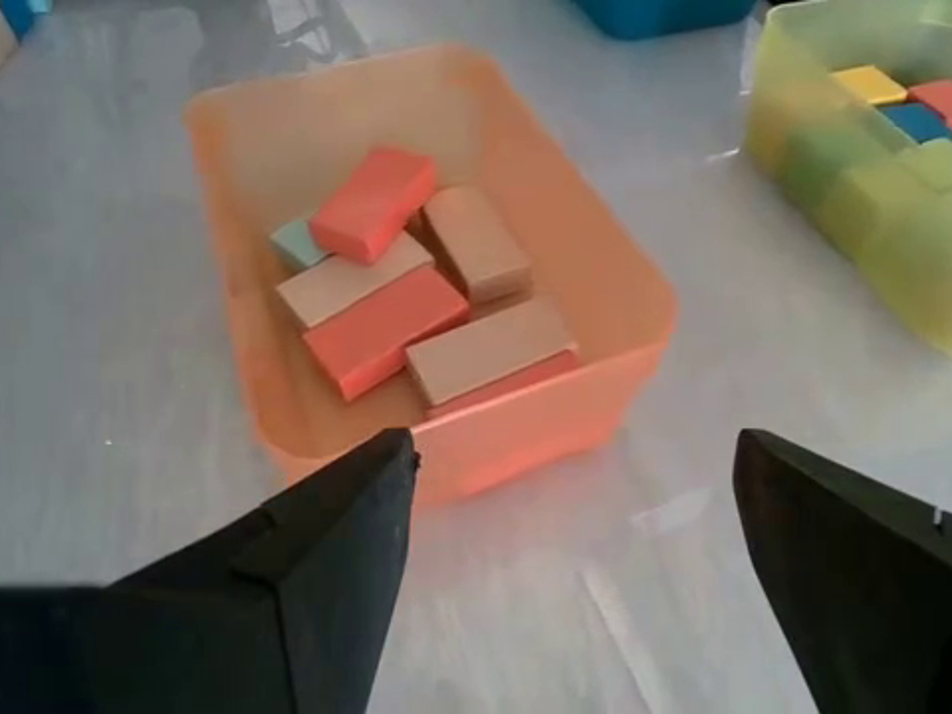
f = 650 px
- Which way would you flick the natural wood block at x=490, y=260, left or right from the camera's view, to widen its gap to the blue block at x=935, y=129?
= left
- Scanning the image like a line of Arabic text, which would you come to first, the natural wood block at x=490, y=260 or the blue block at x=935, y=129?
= the blue block
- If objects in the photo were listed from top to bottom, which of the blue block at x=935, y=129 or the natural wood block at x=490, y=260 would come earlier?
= the blue block
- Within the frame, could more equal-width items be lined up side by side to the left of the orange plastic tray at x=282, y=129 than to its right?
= no
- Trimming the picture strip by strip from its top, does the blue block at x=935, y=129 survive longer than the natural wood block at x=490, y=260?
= no
